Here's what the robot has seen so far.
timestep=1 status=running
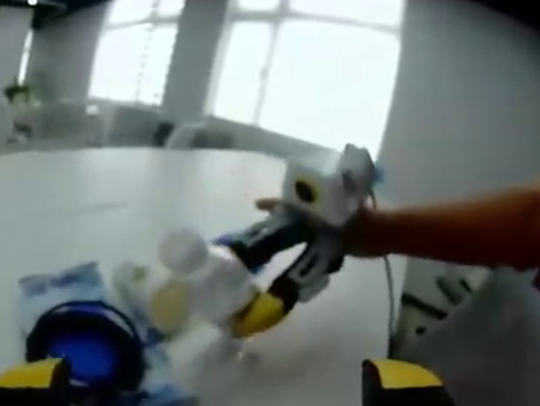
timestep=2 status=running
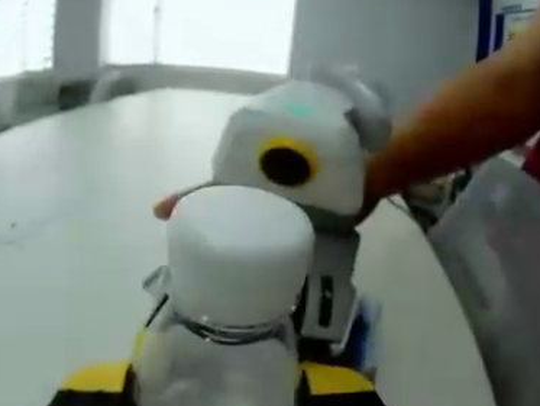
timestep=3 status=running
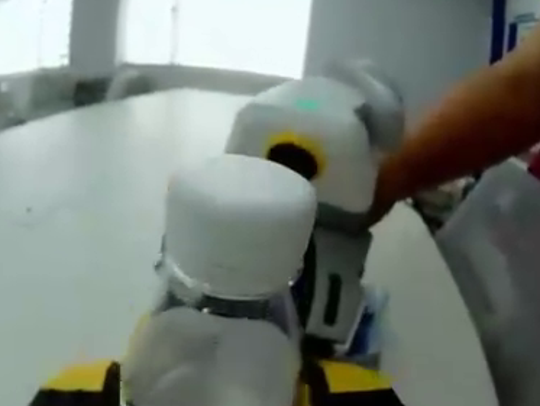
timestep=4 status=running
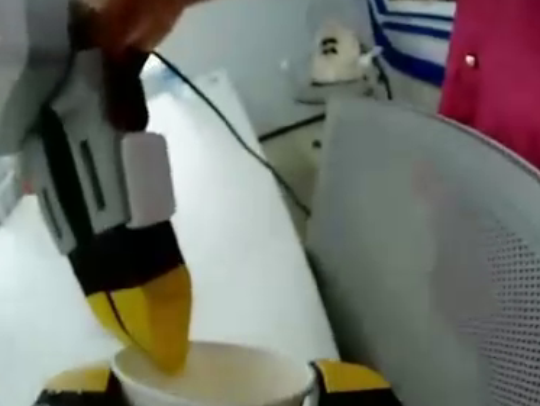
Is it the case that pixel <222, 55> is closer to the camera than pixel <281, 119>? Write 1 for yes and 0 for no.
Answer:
1
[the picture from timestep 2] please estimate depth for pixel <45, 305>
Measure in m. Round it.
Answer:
Approximately 0.2 meters
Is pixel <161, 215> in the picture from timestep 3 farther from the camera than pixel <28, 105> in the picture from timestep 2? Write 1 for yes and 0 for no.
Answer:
0
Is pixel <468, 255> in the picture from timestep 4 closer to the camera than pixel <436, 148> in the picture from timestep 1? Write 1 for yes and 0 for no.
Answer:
1
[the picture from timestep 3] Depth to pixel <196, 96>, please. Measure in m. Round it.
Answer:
Approximately 1.7 meters
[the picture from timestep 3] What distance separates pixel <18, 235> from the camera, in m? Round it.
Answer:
Approximately 0.3 meters
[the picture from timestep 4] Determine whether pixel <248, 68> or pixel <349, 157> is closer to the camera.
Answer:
Pixel <349, 157>
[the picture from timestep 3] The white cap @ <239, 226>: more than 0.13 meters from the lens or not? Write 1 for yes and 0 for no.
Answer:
0
